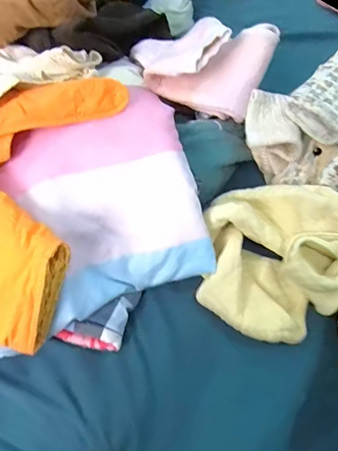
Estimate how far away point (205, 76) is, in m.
0.530
